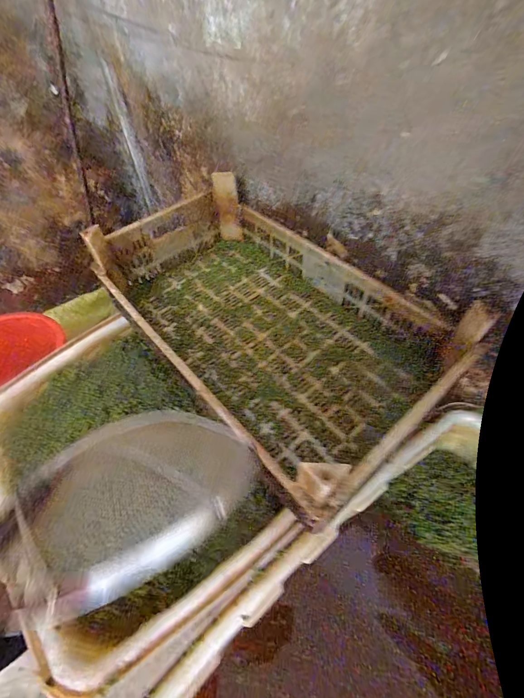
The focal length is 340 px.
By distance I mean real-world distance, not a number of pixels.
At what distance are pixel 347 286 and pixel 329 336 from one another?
0.369 ft

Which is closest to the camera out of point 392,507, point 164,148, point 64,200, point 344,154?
point 344,154

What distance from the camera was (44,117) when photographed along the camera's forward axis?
3.315 feet

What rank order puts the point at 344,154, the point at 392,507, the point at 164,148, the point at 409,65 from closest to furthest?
the point at 409,65
the point at 344,154
the point at 392,507
the point at 164,148

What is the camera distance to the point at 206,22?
0.62m

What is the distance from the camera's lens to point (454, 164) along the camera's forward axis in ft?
1.53

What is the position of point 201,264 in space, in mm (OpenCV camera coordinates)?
(-156, -221, 874)

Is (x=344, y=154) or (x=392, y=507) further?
(x=392, y=507)

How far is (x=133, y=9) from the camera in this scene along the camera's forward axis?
78.9cm

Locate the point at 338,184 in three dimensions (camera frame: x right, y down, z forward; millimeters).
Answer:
(144, -309, 630)

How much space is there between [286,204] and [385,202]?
260mm

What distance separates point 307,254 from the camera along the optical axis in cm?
75.3

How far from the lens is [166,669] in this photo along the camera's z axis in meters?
0.42

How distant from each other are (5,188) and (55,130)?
0.795 feet

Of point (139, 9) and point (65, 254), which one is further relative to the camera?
point (65, 254)

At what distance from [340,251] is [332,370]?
24.5cm

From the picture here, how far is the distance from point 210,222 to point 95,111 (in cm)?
70.2

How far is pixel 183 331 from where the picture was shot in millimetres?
743

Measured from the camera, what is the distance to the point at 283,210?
0.77 meters

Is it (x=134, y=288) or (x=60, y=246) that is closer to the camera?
(x=134, y=288)

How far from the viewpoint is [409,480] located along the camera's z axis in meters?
0.67

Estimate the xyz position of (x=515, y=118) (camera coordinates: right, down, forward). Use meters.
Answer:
(0.294, -0.268, 0.390)

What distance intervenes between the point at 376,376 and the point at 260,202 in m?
0.49
